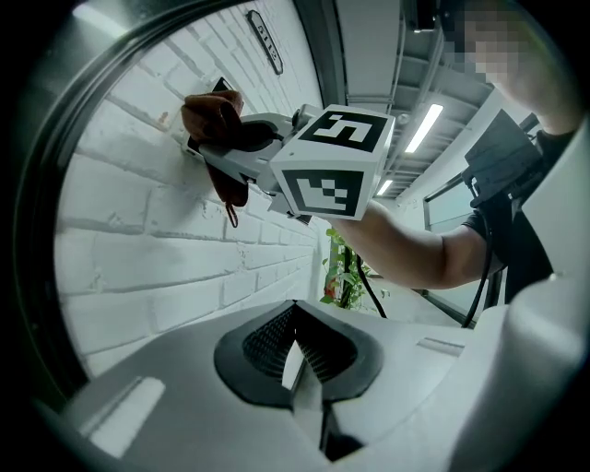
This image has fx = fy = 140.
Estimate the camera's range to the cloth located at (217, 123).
0.096 metres.
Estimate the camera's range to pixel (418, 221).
3.358 metres.
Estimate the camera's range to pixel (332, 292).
1.535 metres.
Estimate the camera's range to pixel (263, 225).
0.372 metres.
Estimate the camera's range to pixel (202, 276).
0.193 metres.
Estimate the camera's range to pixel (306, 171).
0.081 metres.
